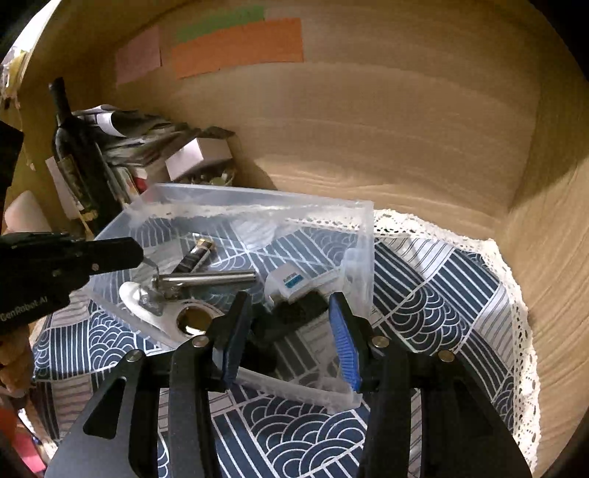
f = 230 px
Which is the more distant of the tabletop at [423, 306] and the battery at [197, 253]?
the battery

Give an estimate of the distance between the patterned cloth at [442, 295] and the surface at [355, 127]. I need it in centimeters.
approx. 21.6 cm

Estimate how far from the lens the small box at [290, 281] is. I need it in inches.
approx. 6.7 in

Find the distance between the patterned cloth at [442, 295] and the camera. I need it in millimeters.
approx. 192 mm

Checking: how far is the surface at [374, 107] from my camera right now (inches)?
approx. 8.6 in

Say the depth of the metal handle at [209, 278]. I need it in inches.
approx. 8.1 in

